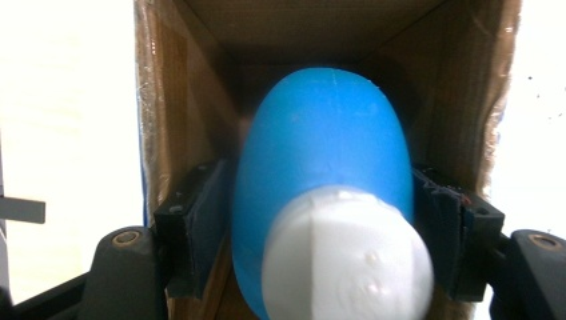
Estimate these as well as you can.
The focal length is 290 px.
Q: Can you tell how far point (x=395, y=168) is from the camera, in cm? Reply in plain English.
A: The photo places point (x=395, y=168) at a depth of 7.3 centimeters.
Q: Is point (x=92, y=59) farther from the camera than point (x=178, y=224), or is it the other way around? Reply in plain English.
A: In terms of distance to the camera, between point (x=92, y=59) and point (x=178, y=224) the larger belongs to point (x=92, y=59).
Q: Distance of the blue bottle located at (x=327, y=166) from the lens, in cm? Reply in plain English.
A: From where the picture was taken, the blue bottle located at (x=327, y=166) is about 6.8 centimeters away.
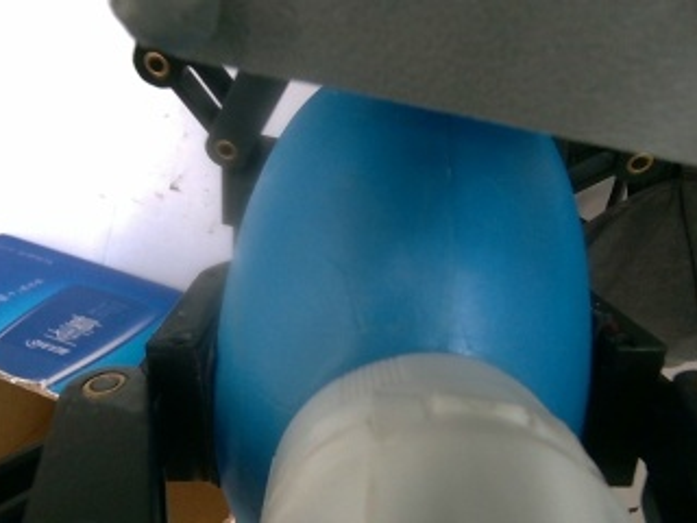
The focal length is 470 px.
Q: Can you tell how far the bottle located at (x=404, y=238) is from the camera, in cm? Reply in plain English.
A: The photo places the bottle located at (x=404, y=238) at a depth of 7.0 centimeters.
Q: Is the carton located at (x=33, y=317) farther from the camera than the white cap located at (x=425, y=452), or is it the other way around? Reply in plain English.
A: In terms of distance to the camera, between the carton located at (x=33, y=317) and the white cap located at (x=425, y=452) the larger belongs to the carton.
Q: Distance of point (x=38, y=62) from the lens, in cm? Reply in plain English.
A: From where the picture was taken, point (x=38, y=62) is about 33.2 centimeters away.
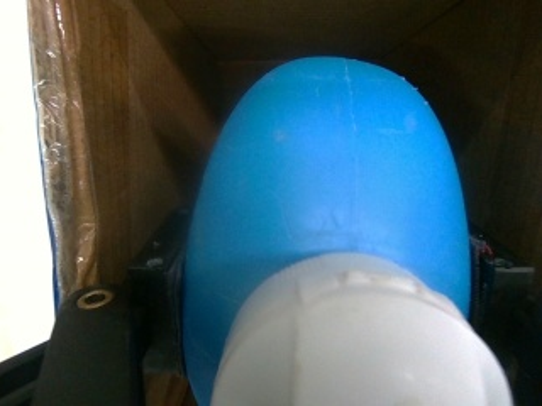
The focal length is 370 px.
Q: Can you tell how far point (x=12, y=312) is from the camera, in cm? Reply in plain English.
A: The photo places point (x=12, y=312) at a depth of 26.2 centimeters.
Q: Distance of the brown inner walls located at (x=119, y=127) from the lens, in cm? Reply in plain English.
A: From where the picture was taken, the brown inner walls located at (x=119, y=127) are about 6.9 centimeters away.
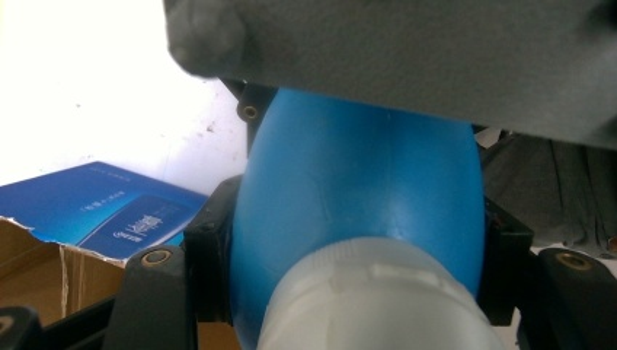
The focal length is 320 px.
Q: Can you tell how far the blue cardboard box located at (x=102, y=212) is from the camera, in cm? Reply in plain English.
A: The photo places the blue cardboard box located at (x=102, y=212) at a depth of 27.8 centimeters.
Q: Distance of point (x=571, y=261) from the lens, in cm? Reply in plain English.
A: From where the picture was taken, point (x=571, y=261) is about 6.8 centimeters away.
